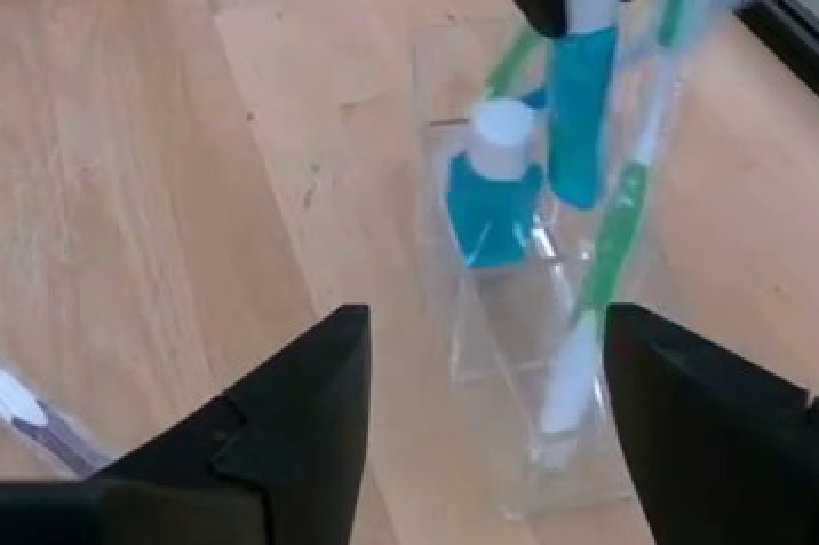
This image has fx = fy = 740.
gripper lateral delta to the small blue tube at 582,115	1.7 inches right
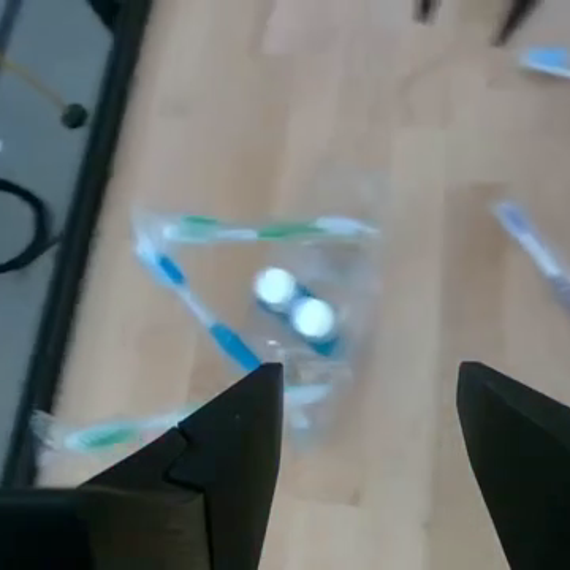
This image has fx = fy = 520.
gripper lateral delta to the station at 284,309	1.3 inches left
